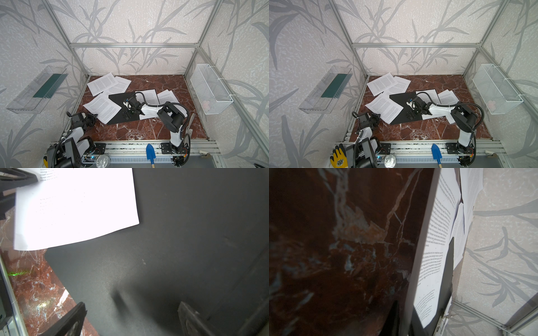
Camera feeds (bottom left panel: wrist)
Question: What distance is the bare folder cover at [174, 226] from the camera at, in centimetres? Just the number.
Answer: 10.2

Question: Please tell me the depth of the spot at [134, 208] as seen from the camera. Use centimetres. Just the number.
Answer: 12.0

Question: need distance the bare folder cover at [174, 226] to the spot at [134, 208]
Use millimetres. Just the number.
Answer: 54

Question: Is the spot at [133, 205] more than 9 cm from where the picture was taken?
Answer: yes

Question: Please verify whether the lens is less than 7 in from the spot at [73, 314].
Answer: yes

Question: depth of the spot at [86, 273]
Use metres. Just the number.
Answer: 0.138

